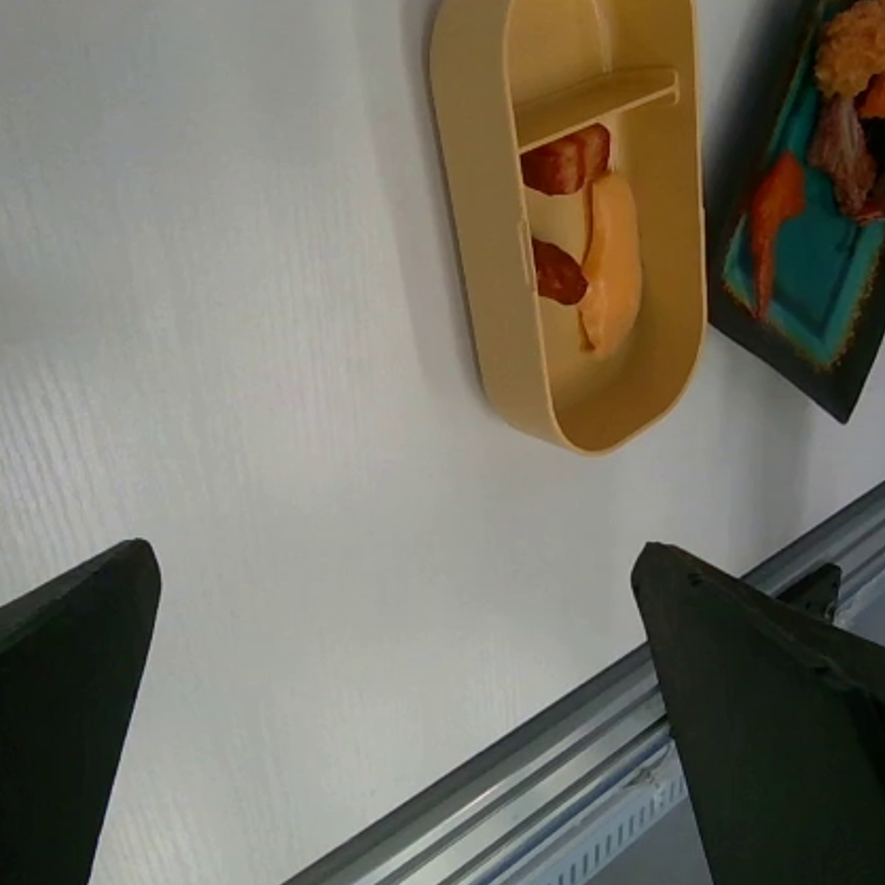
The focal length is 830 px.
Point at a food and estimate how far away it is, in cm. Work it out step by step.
Pixel: (557, 170)
Opposite edges: (559, 140), (580, 189)
Apparent size = √((580 - 559)² + (189 - 140)²) = 53 px
Real size ≈ 2.1 cm
Depth = focal length · real size / apparent size = 830 · 2.1 / 53 = 32.9 cm
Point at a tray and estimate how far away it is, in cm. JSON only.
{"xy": [562, 34], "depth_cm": 31.3}
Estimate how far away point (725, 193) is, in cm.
40.7
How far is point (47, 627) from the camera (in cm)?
10.3
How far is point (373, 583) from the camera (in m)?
0.336
